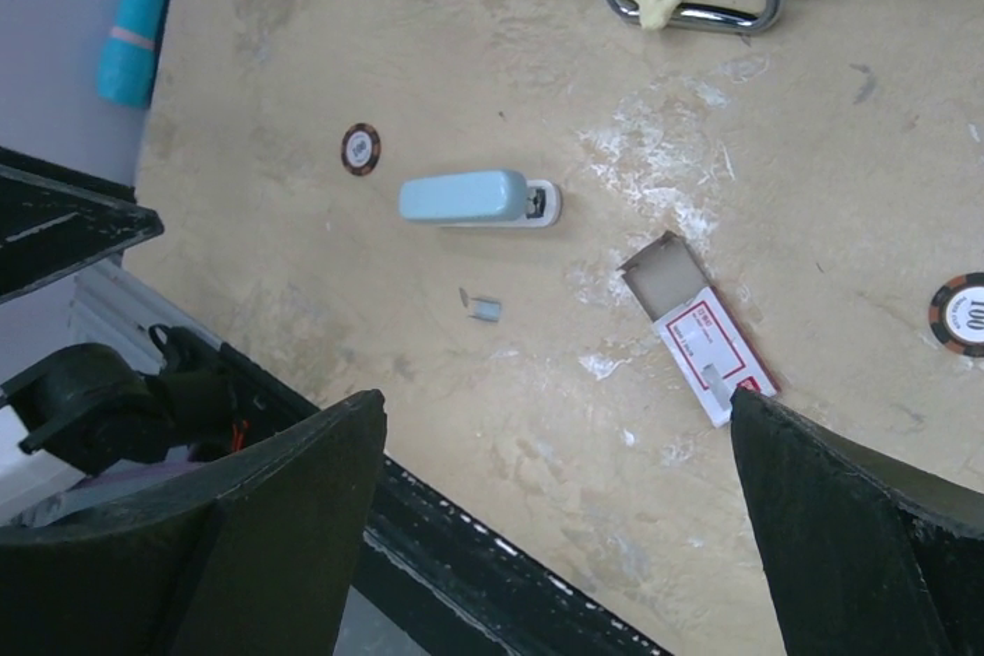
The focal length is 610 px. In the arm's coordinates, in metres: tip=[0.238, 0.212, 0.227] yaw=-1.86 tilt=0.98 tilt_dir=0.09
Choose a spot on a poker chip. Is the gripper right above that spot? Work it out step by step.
Poker chip: at (977, 314)
Spot straight below the gripper: (743, 398)
Offset right in the image ≈ 0.110 m
Offset up in the image ≈ 0.041 m
Image right, in the arm's axes = (cos(yaw), sin(yaw)) = (cos(-1.86), sin(-1.86)) = (-0.285, -0.958)
Image up, in the arm's axes = (-sin(yaw), cos(yaw)) = (0.958, -0.285)
Move = offset right · image right + offset up · image up = 0.110 · (-0.285, -0.958) + 0.041 · (0.958, -0.285) = (0.008, -0.117) m
New position = tip + move = (0.238, 0.212) + (0.008, -0.117) = (0.246, 0.095) m
Length of the move = √(0.008² + (-0.117)²) = 0.117 m
Lined up (within 0.02 m)? 0.117 ≥ 0.02, so no
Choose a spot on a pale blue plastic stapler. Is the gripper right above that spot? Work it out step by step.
Pale blue plastic stapler: at (480, 197)
Spot straight below the gripper: (743, 398)
Offset right in the image ≈ -0.133 m
Offset up in the image ≈ 0.115 m
Image right, in the arm's axes = (cos(yaw), sin(yaw)) = (cos(-1.86), sin(-1.86)) = (-0.285, -0.958)
Image up, in the arm's axes = (-sin(yaw), cos(yaw)) = (0.958, -0.285)
Move = offset right · image right + offset up · image up = -0.133 · (-0.285, -0.958) + 0.115 · (0.958, -0.285) = (0.148, 0.095) m
New position = tip + move = (0.238, 0.212) + (0.148, 0.095) = (0.386, 0.307) m
Length of the move = √(0.148² + 0.095²) = 0.176 m
Lined up (within 0.02 m)? 0.176 ≥ 0.02, so no
